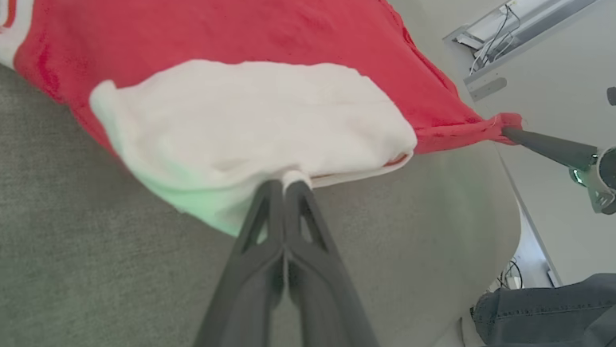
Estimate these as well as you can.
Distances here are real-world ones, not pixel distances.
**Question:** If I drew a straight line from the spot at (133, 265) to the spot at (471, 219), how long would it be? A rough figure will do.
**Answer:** approximately 40 cm

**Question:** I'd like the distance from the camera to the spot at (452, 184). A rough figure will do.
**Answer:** approximately 45 cm

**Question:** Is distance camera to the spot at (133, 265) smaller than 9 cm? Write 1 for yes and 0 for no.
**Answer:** 0

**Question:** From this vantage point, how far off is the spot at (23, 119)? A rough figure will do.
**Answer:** approximately 15 cm

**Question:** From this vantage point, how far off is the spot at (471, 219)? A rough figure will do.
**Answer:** approximately 47 cm

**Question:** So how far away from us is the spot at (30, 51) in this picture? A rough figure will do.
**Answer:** approximately 15 cm

